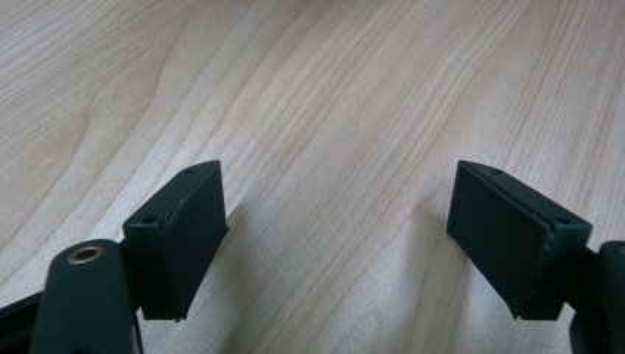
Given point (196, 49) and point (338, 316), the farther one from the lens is point (196, 49).
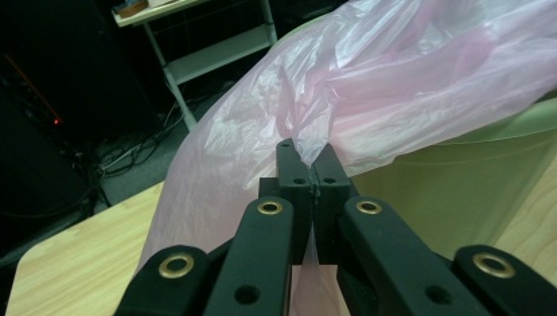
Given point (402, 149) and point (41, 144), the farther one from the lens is point (41, 144).
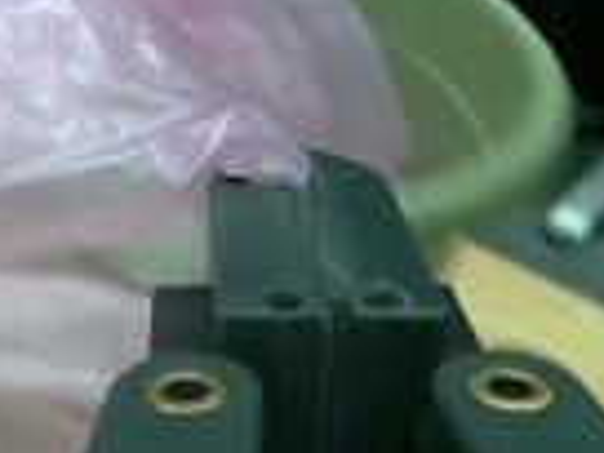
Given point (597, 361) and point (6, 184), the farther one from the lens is point (597, 361).
